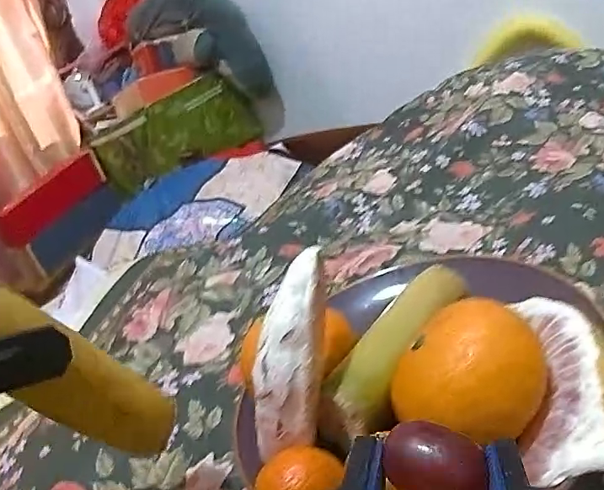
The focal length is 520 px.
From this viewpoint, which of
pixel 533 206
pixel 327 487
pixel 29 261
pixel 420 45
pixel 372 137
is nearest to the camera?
pixel 327 487

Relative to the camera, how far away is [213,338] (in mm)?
359

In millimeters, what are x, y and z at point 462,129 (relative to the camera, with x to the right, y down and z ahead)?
(161, -124, 516)

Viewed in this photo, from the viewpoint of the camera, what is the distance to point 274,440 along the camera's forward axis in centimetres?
19.8

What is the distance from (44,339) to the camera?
0.169 meters

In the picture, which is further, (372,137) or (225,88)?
(225,88)

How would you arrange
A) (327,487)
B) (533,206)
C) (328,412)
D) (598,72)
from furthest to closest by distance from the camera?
(598,72)
(533,206)
(328,412)
(327,487)

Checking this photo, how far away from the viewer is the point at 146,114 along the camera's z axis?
61.89 inches

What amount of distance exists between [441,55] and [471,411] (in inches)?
58.23

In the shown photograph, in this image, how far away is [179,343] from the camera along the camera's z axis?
362 millimetres

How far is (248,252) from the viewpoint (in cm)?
45.6

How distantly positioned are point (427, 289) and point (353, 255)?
146 millimetres

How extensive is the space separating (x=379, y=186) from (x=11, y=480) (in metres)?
0.433

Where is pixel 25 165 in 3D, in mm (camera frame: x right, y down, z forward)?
(-994, -312, 1659)

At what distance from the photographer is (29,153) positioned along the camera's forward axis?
165.0cm

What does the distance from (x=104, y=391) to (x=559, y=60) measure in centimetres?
61.5

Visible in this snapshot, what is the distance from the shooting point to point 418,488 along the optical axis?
0.338ft

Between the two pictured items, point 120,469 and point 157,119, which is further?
point 157,119

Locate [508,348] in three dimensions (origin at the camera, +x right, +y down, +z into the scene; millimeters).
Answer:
(74, 37, 175)

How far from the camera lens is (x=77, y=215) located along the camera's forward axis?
1.159 meters

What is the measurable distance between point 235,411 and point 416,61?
1443 mm

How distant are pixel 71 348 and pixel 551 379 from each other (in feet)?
0.618

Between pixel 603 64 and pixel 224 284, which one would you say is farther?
pixel 603 64
